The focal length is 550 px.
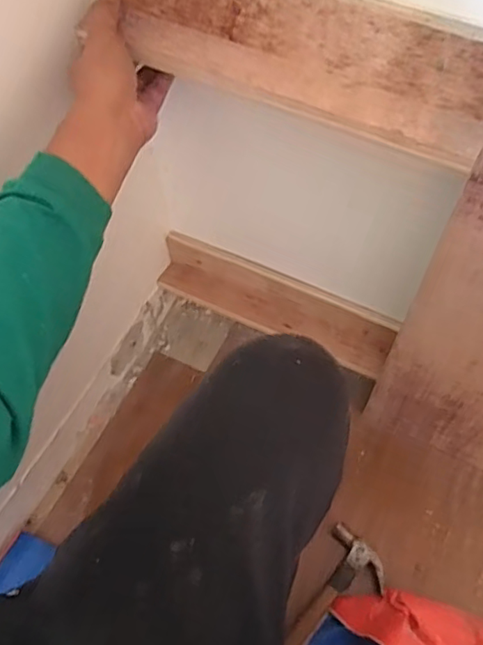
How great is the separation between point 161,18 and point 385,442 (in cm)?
65.2

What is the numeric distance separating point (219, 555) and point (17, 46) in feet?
1.56

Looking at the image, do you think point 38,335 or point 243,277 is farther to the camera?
point 243,277

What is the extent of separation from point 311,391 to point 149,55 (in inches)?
13.65

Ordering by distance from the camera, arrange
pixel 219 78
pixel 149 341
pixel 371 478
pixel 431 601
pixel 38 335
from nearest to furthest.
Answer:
pixel 38 335 < pixel 219 78 < pixel 431 601 < pixel 371 478 < pixel 149 341

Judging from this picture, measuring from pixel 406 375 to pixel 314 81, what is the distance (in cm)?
38.8

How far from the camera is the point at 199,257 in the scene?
0.87 metres

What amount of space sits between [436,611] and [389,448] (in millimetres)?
237

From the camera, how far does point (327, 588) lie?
75.6cm

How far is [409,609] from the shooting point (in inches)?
28.60

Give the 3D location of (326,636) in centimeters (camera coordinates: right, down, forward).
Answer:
(11.5, 42.7, 72.4)

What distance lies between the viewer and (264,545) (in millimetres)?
402

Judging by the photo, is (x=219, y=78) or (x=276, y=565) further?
(x=219, y=78)

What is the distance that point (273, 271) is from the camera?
2.683 feet

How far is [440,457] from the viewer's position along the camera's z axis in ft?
2.77

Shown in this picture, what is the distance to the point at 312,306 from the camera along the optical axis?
2.710 feet

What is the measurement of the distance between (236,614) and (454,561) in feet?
1.70

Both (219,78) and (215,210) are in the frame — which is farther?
(215,210)

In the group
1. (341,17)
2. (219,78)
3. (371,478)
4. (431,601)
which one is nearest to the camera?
(341,17)

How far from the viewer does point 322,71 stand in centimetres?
49.0

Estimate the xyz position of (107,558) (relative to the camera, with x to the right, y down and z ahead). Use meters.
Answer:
(-0.104, 0.184, 0.427)

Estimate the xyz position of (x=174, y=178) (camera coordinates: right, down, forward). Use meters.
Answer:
(-0.088, -0.191, 0.747)

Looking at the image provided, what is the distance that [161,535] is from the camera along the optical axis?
419 mm
